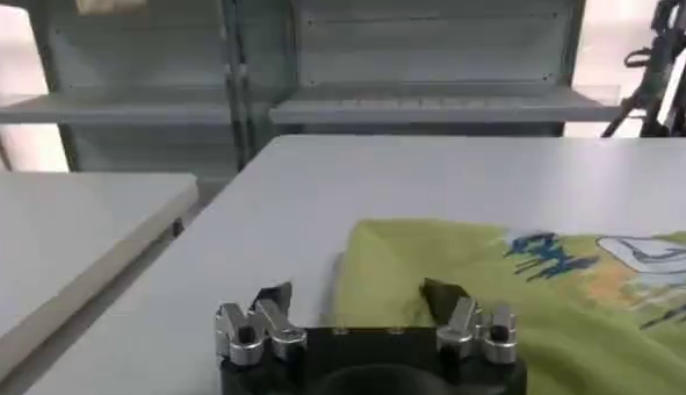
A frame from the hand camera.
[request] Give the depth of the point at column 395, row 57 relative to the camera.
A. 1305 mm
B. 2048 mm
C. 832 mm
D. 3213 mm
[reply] A
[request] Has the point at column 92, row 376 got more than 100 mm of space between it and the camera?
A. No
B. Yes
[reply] B
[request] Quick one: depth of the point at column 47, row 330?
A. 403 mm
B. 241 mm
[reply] B
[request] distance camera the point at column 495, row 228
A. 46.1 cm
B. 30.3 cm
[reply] B
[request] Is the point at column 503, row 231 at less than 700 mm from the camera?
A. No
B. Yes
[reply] B
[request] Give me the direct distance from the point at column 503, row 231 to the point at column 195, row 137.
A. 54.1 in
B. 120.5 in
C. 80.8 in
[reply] A
